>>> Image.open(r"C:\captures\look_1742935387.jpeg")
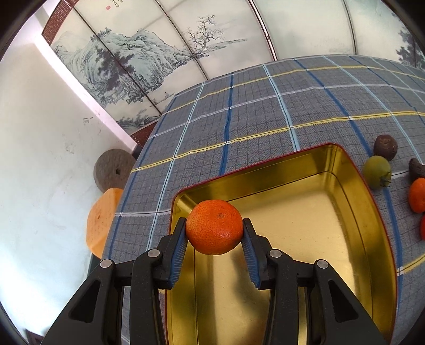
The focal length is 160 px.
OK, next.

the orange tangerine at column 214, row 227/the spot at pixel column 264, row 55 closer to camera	The orange tangerine at column 214, row 227
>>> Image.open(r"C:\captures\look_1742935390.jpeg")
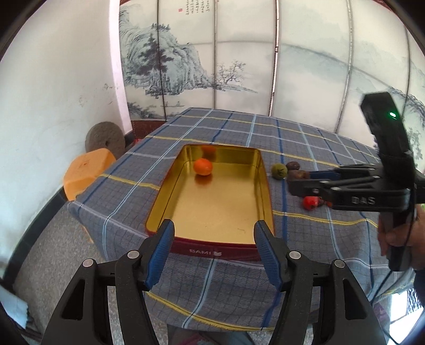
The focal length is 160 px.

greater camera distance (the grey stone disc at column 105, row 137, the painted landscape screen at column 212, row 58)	The grey stone disc
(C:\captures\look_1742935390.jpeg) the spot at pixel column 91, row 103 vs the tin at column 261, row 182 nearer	The tin at column 261, row 182
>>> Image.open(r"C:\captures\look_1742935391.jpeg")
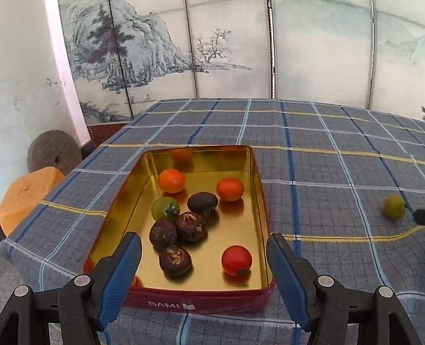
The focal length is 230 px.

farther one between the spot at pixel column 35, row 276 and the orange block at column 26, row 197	The orange block at column 26, row 197
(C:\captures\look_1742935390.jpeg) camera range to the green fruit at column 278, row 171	33.7 cm
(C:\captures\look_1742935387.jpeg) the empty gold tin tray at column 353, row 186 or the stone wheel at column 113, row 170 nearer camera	The empty gold tin tray
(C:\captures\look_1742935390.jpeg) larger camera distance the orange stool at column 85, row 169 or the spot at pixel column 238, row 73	The spot at pixel column 238, row 73
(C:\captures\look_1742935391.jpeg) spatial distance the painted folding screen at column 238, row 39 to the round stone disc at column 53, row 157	141.4 cm
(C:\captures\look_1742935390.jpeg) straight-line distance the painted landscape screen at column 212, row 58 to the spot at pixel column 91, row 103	118.3 cm
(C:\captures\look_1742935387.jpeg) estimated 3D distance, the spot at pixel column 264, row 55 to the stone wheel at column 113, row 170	143.3 cm
